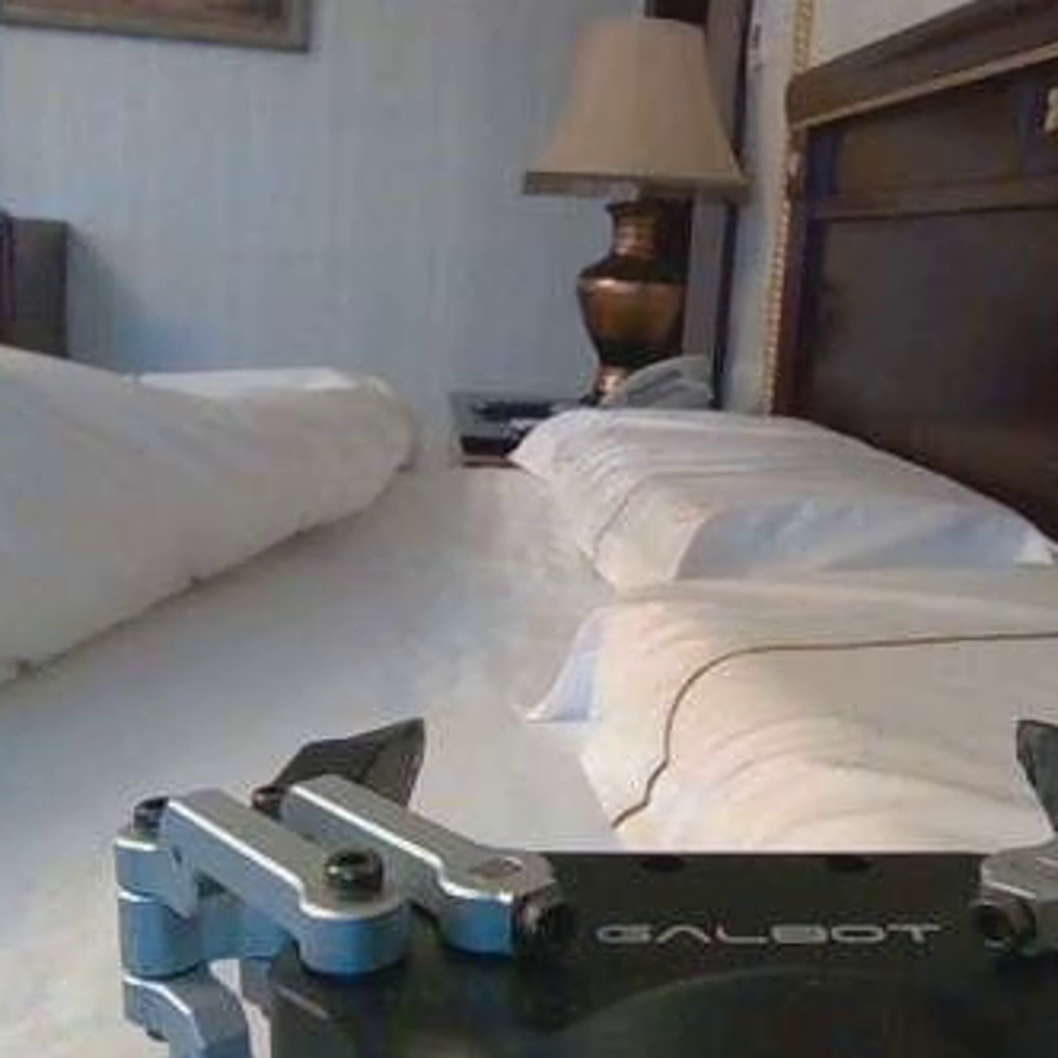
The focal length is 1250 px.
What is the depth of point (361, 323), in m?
3.570
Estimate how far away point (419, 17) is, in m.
3.465
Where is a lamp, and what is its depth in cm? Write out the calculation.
Position in the image: (638, 122)
Edges: (590, 26), (675, 327)
Apparent span = sqrt((675 - 590)^2 + (327 - 26)^2) = 313 px
Real span: about 58.4 cm
Distance from the camera = focal length * real span / apparent span = 1250 * 58.4 / 313 = 233.2 cm
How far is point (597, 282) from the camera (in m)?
2.395
